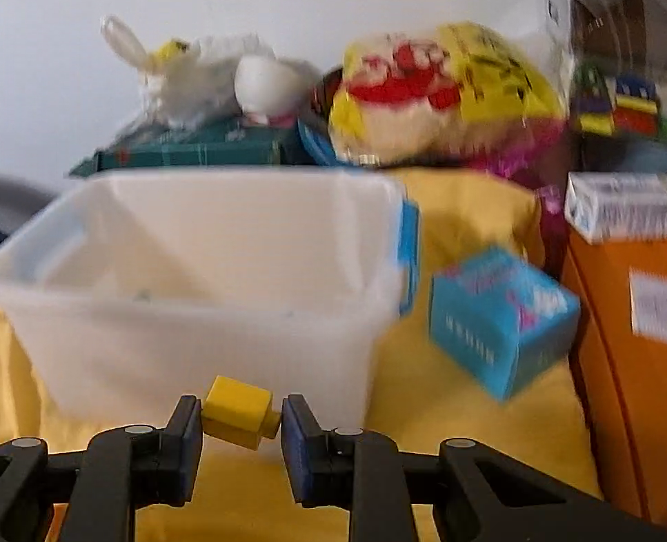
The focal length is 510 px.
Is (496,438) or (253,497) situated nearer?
(253,497)

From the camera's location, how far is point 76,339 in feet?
0.95

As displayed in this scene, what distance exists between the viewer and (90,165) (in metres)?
0.70

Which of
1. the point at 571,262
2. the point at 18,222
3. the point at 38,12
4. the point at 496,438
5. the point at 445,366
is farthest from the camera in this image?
the point at 18,222

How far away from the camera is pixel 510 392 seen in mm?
369

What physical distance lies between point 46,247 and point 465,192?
1.217ft

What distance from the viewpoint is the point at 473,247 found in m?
0.45

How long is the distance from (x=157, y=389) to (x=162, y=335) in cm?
5.6

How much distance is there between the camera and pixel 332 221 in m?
0.40

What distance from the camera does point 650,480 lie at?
0.24 m

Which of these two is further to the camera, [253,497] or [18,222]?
[18,222]

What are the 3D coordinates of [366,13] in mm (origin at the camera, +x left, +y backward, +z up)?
(-60, -675, 368)

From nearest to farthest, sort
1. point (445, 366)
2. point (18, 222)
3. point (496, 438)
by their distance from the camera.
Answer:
point (496, 438) < point (445, 366) < point (18, 222)

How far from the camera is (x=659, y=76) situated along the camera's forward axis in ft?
1.43

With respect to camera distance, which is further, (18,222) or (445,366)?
(18,222)

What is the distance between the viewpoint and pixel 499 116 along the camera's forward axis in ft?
1.56

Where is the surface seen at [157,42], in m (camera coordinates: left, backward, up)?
(0.271, -0.741, 0.375)

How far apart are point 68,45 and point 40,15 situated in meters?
0.08

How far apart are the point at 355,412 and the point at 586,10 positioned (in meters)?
0.41

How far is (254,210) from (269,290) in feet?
0.24

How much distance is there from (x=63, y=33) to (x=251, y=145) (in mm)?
464

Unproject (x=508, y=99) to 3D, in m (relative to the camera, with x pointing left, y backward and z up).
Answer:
(-0.180, -0.474, 0.169)

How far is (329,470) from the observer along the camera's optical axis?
0.10 m
